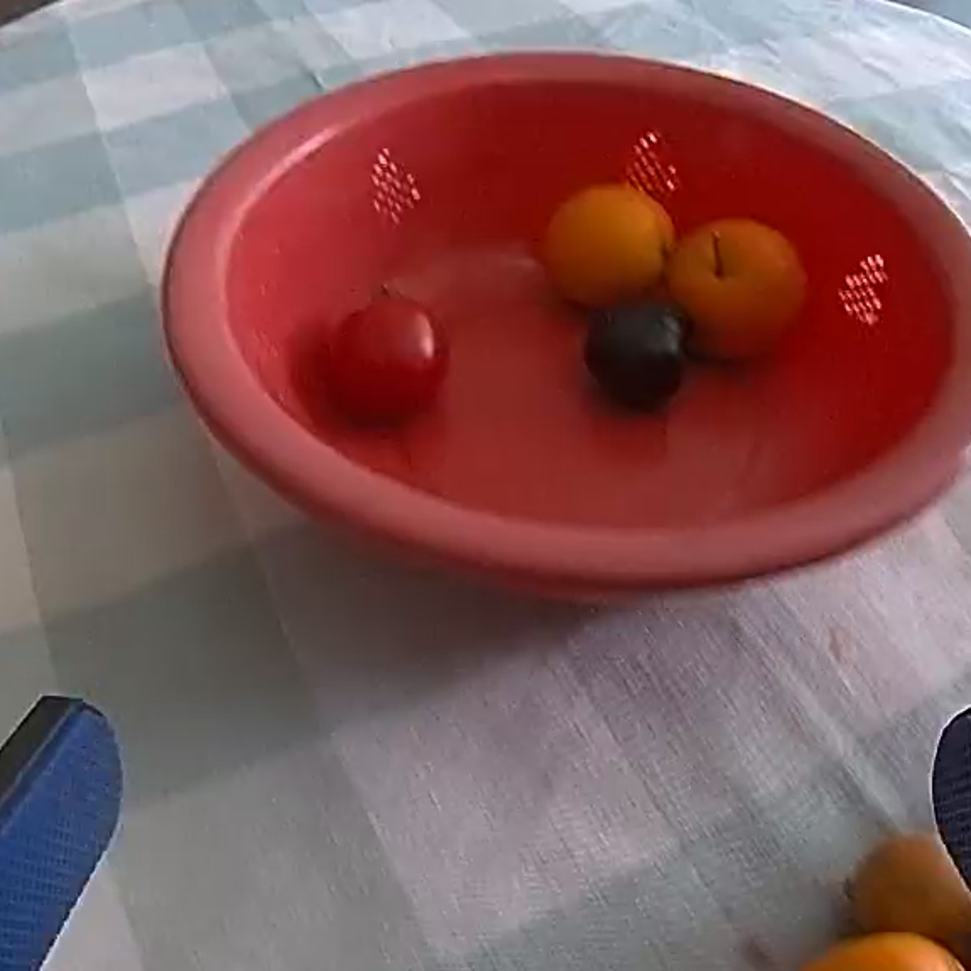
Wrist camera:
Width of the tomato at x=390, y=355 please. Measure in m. About 0.03 m
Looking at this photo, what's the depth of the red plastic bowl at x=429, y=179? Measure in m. About 0.31 m
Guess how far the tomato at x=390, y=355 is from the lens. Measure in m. About 0.27 m
